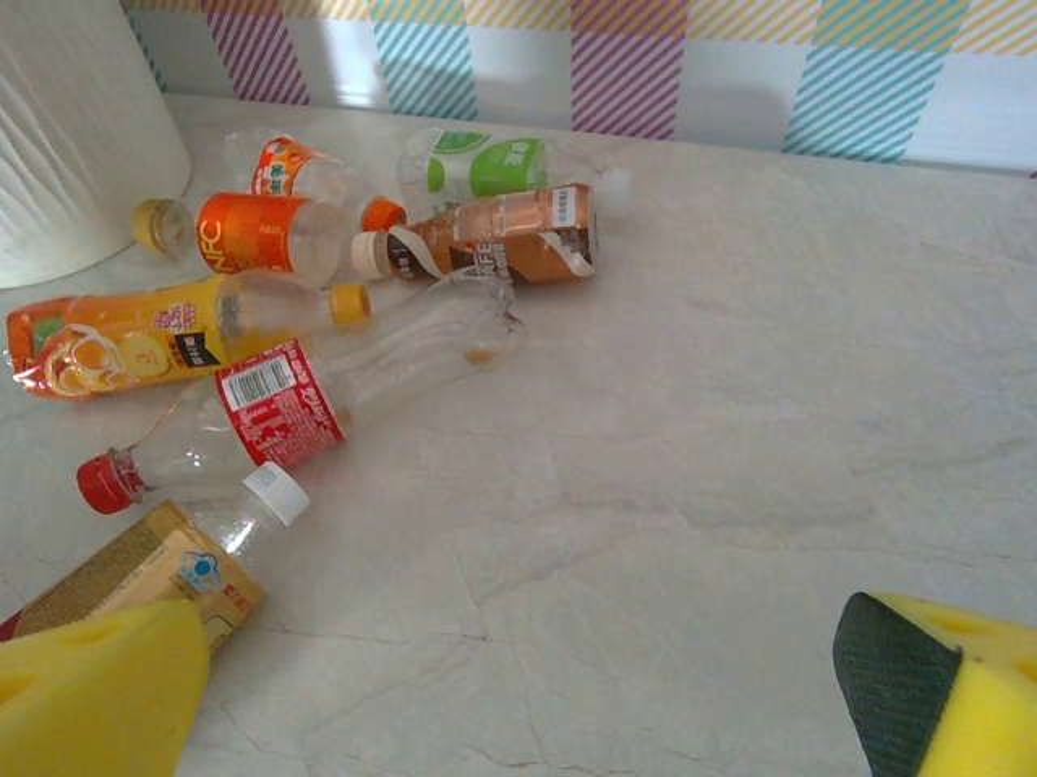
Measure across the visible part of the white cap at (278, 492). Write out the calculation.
Physical size ~ 2.9 cm
Opposite edges: (257, 471), (299, 513)
Size in pixels = sqrt((299 - 257)**2 + (513 - 471)**2) = 59 px
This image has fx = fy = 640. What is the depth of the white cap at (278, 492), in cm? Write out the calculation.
Distance from the camera = focal length * physical size / size in pixels = 640 * 2.9 / 59 = 31.5 cm
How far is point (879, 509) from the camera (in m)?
0.315
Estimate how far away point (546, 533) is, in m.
0.322
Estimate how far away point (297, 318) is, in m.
0.372
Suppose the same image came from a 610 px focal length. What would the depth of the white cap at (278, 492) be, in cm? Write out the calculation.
Distance from the camera = focal length * physical size / size in pixels = 610 * 2.9 / 59 = 30.0 cm
